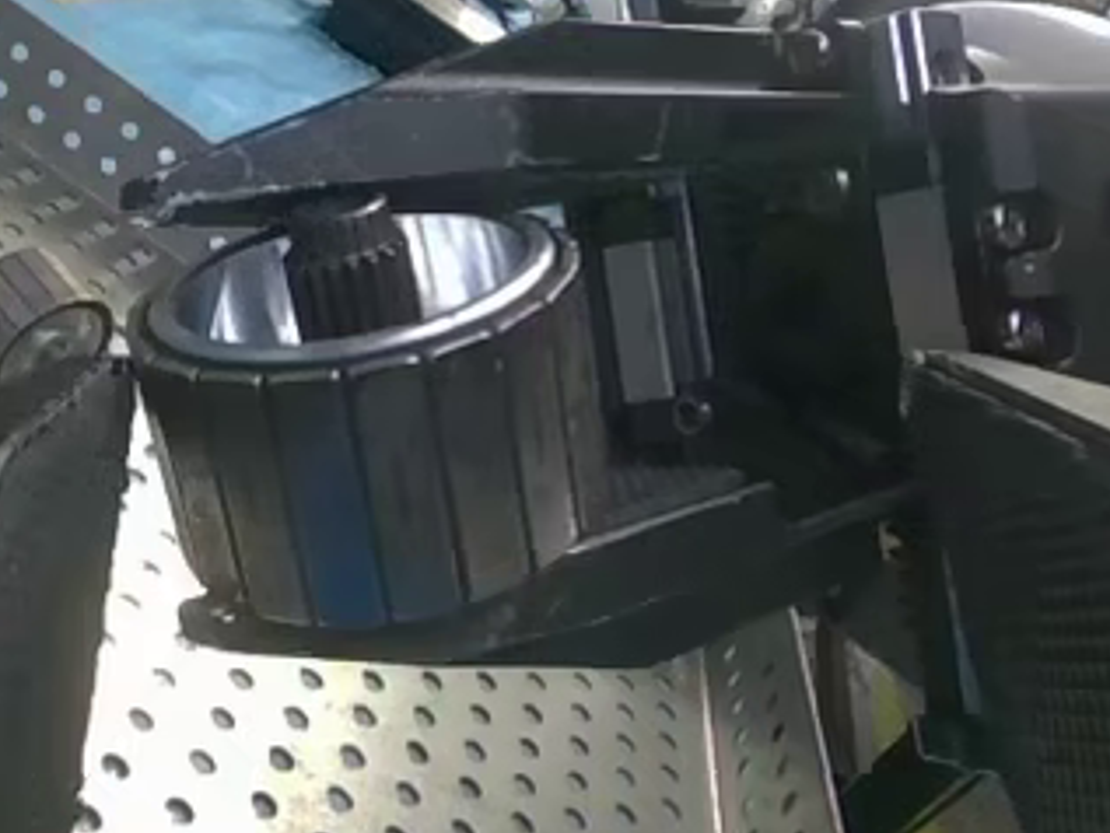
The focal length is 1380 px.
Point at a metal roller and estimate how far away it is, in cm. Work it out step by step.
Position in the image: (386, 470)
Opposite edges: (166, 451), (595, 379)
Apparent size = sqrt((595 - 166)^2 + (451 - 379)^2) = 435 px
Real size: about 3.3 cm
Distance from the camera = focal length * real size / apparent size = 1380 * 3.3 / 435 = 10.5 cm
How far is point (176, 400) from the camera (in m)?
0.101
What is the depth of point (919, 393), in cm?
10.4
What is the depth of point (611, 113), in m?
0.120
